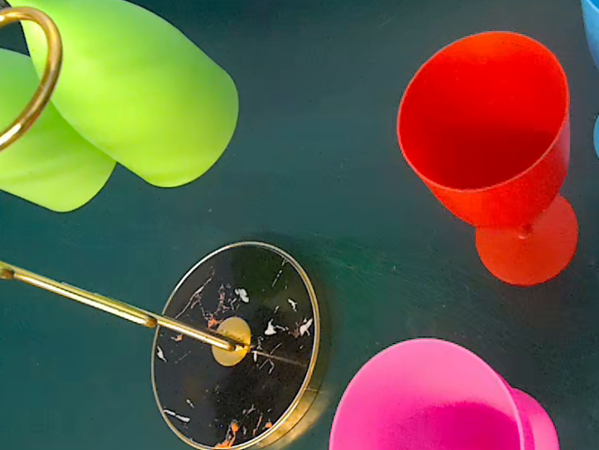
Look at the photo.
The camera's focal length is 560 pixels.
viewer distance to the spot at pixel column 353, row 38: 52.8 centimetres
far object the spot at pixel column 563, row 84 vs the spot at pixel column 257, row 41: the spot at pixel column 257, row 41
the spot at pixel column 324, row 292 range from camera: 45.7 centimetres
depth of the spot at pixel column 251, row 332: 45.7 centimetres
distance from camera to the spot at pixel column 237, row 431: 43.4 centimetres
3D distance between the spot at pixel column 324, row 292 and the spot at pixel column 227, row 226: 12.1 centimetres
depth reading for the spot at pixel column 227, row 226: 52.8 centimetres
